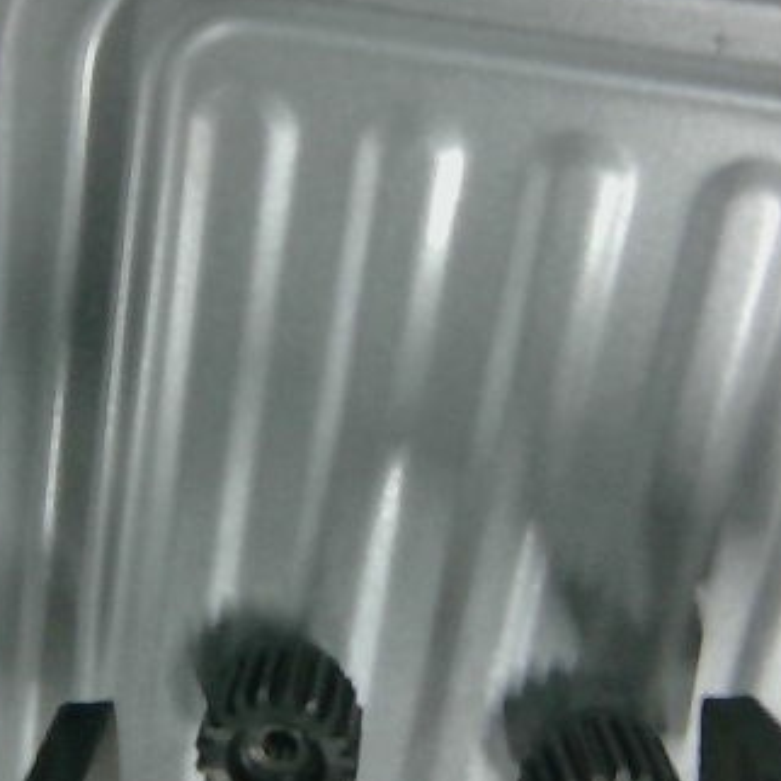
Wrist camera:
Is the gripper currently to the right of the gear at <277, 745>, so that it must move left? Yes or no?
Yes.
